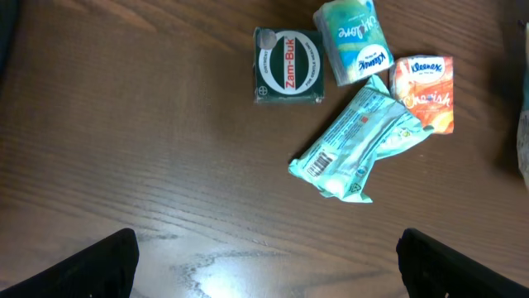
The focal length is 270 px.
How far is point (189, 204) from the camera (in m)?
0.254
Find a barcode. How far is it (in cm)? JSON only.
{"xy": [324, 160], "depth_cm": 24.4}
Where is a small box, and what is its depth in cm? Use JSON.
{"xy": [289, 49], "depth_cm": 23.8}
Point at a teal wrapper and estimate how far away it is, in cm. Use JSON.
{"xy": [375, 131], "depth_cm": 24.1}
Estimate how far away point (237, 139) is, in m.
0.258
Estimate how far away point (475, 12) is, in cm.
29.0
